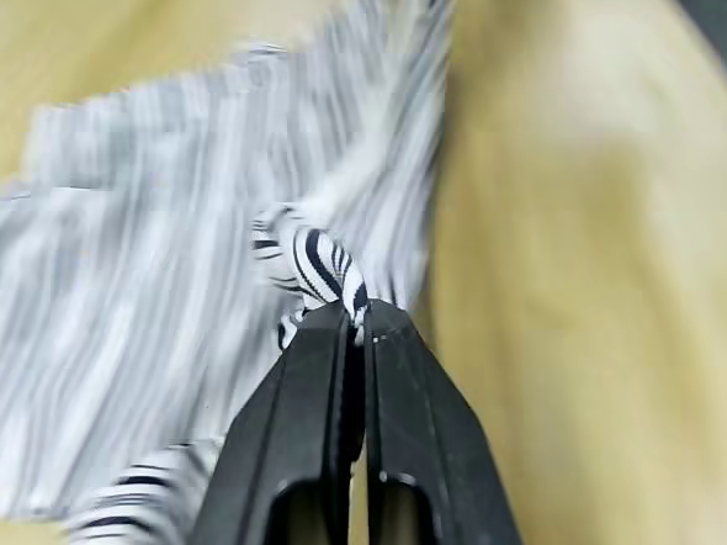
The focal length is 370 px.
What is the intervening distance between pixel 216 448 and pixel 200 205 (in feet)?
0.477

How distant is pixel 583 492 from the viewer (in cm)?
14.7

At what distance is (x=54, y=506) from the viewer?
0.156 meters

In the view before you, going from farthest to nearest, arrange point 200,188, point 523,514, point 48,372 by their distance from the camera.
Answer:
point 200,188 > point 48,372 > point 523,514

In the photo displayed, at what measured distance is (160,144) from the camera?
0.270 m

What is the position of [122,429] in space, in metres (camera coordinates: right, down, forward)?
(-0.112, 0.073, 0.172)

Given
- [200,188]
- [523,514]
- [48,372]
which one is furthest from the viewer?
[200,188]

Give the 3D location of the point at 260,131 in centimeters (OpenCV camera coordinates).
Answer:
(-7.1, -9.7, 26.3)

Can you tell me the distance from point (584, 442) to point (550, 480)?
0.91 inches

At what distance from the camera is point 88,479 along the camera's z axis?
16.1 cm

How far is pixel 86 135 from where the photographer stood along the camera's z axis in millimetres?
281

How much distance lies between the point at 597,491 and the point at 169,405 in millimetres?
192

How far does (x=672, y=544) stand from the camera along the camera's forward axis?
0.134m

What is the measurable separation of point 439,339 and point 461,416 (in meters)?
0.128

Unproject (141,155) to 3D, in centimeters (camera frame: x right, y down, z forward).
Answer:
(-15.4, -8.0, 26.6)

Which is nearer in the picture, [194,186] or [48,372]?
[48,372]

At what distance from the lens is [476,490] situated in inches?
2.00

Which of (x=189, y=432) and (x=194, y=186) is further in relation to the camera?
(x=194, y=186)

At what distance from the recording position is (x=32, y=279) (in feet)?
0.721

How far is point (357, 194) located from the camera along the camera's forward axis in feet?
0.679

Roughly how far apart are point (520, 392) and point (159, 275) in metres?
0.201

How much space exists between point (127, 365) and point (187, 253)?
0.223 feet

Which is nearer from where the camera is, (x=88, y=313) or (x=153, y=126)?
(x=88, y=313)
